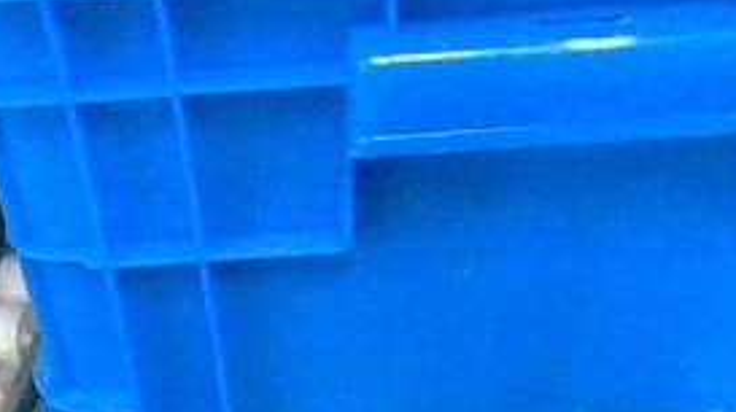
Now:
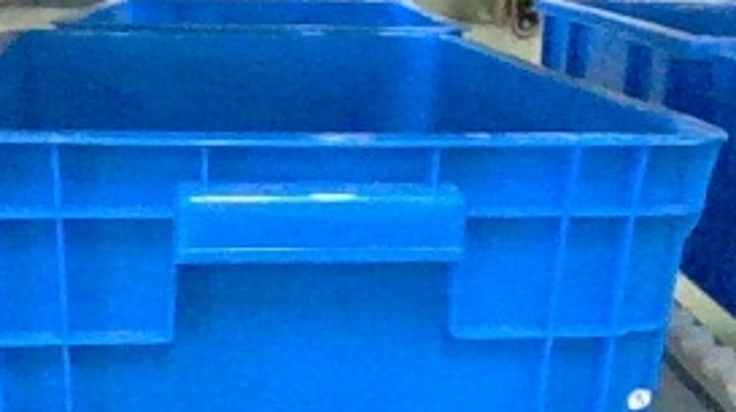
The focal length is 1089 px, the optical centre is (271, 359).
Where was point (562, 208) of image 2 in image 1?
out of view
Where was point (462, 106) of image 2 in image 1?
out of view
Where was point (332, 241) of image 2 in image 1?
[596, 109]
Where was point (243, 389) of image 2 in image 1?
[453, 300]
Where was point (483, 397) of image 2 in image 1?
out of view
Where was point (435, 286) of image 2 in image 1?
out of view
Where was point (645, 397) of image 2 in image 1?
out of view
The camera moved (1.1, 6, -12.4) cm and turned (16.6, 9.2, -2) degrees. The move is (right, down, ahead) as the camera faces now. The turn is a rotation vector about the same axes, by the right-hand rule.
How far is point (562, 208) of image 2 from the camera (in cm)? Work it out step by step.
Match in image 1: out of view, so can't triangulate
Depth by eye ≈ 39.9 cm
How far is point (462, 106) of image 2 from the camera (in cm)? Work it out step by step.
Match in image 1: out of view, so can't triangulate
Depth by eye ≈ 71.7 cm
